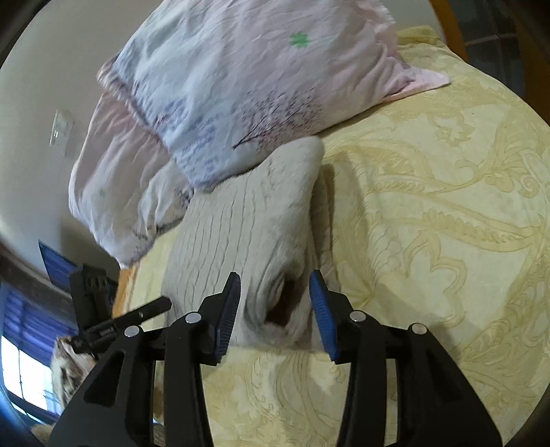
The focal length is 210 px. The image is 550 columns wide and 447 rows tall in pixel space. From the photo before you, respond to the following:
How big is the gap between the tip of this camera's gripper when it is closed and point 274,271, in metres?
0.010

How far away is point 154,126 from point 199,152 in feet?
0.384

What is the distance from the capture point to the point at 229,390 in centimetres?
16.5

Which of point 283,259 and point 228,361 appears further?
point 228,361

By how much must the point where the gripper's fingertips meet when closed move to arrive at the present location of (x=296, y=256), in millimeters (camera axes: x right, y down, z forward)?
(14, -14, 13)

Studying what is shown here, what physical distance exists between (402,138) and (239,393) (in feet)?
1.022

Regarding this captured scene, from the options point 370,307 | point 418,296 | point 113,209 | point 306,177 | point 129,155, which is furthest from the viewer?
point 113,209

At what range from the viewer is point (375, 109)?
225 mm

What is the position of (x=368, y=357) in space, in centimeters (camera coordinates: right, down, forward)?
(3.1, 4.4, 5.4)

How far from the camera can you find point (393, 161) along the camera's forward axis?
18.0cm

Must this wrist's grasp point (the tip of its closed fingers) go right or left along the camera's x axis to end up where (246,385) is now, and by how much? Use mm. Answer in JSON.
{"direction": "left", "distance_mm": 29}

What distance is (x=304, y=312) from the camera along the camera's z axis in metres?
0.146

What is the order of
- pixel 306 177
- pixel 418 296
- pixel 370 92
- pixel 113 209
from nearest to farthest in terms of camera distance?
1. pixel 418 296
2. pixel 306 177
3. pixel 370 92
4. pixel 113 209

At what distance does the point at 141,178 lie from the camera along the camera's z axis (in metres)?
0.382

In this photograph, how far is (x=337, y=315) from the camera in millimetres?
78

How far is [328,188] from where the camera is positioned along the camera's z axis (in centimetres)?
21.9

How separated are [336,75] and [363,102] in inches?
2.02

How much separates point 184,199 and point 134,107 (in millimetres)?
223

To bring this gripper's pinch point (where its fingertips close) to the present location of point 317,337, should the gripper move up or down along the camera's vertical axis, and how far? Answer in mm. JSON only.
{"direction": "down", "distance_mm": 55}

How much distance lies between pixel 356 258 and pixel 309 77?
0.201 m

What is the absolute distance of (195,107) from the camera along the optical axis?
0.805ft

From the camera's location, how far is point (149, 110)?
28.0 centimetres

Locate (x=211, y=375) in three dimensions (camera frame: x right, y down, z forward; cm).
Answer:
(-7.2, 17.3, 18.8)

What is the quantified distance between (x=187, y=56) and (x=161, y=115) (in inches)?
4.53

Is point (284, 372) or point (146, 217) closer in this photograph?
point (284, 372)

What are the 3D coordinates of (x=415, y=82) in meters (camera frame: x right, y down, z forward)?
(0.192, -0.192, 0.191)

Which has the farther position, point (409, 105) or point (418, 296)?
point (409, 105)
